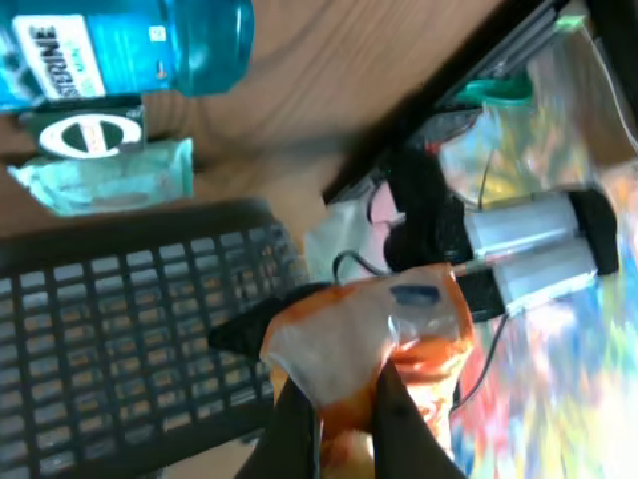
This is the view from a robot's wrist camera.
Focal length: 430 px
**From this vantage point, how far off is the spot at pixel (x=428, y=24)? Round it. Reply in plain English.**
In camera coordinates, the spot at pixel (x=428, y=24) has a depth of 0.29 m.

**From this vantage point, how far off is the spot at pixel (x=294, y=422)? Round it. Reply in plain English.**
In camera coordinates, the spot at pixel (x=294, y=422) has a depth of 0.07 m.

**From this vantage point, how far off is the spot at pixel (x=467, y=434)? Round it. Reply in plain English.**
In camera coordinates, the spot at pixel (x=467, y=434) has a depth of 1.09 m.

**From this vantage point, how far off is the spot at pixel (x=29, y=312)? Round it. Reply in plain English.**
In camera coordinates, the spot at pixel (x=29, y=312) has a depth of 0.44 m.

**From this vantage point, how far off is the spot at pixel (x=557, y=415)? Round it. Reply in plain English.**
In camera coordinates, the spot at pixel (x=557, y=415) has a depth of 1.21 m.

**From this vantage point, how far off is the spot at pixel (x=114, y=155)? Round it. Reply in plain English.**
In camera coordinates, the spot at pixel (x=114, y=155) has a depth of 0.32 m.

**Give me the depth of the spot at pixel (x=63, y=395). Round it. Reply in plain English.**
Seen from the camera, the spot at pixel (x=63, y=395) lies at a depth of 0.42 m.

